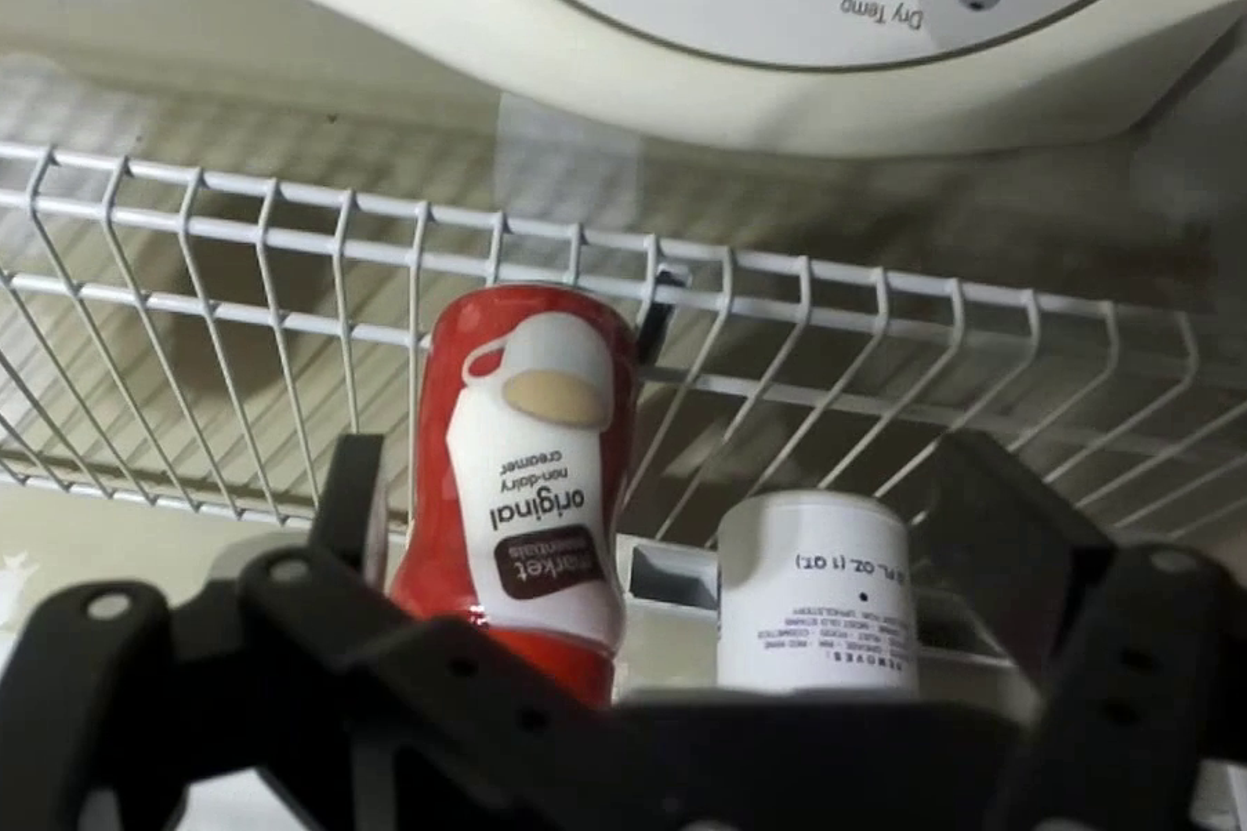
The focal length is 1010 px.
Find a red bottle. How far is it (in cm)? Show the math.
Position in the image: (525, 405)
Opposite edges: (414, 471), (616, 501)
Size in pixels = sqrt((616 - 414)^2 + (501 - 471)^2) = 204 px
True size ≈ 6.0 cm
Distance = focal length * true size / size in pixels = 1010 * 6.0 / 204 = 29.7 cm
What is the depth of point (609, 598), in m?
0.280
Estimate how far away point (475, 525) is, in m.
0.278
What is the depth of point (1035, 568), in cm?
13.1
